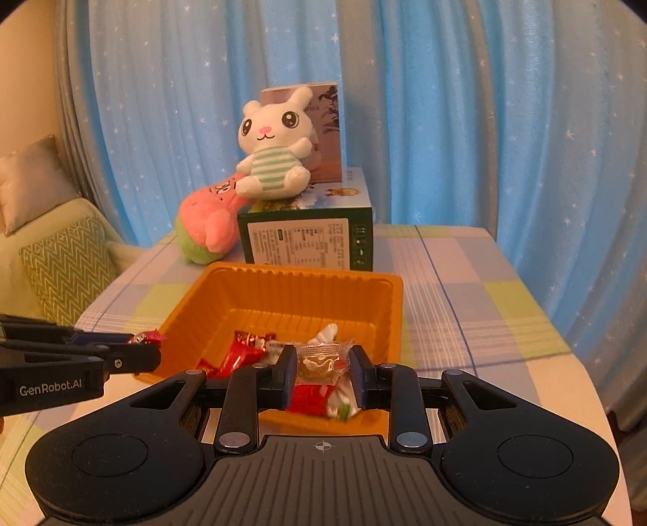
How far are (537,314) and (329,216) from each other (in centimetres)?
35.3

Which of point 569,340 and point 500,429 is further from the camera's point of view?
point 569,340

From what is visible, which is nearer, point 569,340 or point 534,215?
point 534,215

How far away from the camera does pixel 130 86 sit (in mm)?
792

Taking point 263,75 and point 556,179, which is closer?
point 556,179

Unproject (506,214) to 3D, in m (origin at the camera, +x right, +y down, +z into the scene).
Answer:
(0.450, -0.161, 0.635)

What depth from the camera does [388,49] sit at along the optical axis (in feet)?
1.63

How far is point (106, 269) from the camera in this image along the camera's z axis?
1.04 m

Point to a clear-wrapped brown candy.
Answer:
[321,362]

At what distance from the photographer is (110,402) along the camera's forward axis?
30.1 centimetres

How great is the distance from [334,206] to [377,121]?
0.937 feet

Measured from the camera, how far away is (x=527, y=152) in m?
0.54

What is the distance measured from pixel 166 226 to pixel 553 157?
53.36 inches

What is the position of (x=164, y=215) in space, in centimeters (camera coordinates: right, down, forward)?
(-65.4, -26.4, 111.3)

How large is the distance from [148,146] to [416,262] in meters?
1.02

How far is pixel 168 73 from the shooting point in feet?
2.35

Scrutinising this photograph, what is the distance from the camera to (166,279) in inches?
20.98

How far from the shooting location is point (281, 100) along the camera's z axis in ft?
1.48
